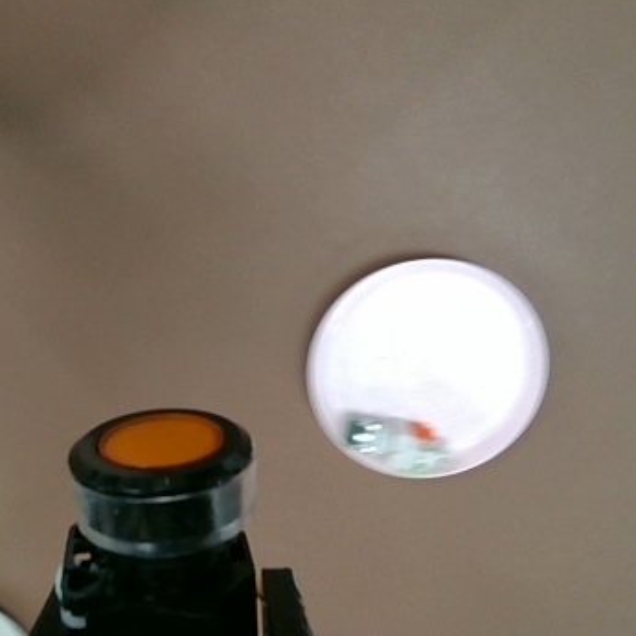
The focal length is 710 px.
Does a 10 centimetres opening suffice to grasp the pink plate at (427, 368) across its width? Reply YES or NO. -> NO
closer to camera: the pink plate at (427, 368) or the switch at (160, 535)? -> The switch sits closer.
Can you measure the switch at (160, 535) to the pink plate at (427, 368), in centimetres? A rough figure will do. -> Roughly 49 centimetres.
